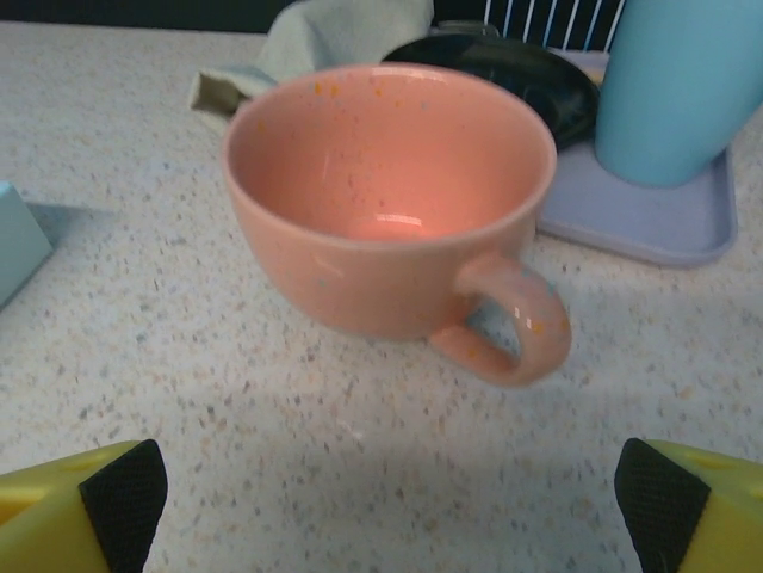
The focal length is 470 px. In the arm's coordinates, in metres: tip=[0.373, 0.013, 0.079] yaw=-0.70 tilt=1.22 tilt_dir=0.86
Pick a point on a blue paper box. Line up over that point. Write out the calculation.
Blue paper box: pixel (16, 242)
Spot straight below the gripper: (384, 560)
Gap right in the image ≈ -0.168 m
Gap up in the image ≈ 0.122 m
Image right, in the arm's axes = (cos(yaw), sin(yaw)) = (cos(-0.70), sin(-0.70)) = (0.765, -0.644)
Image up, in the arm's axes = (-sin(yaw), cos(yaw)) = (0.644, 0.765)
Move = gap right × image right + gap up × image up = -0.168 × (0.765, -0.644) + 0.122 × (0.644, 0.765) = (-0.050, 0.202) m
New position = tip + move = (0.373, 0.013) + (-0.050, 0.202) = (0.323, 0.215) m
Distance to move = √((-0.050)² + 0.202²) = 0.208 m
Already lined up (within 0.02 m)? 0.208 ≥ 0.02, so no
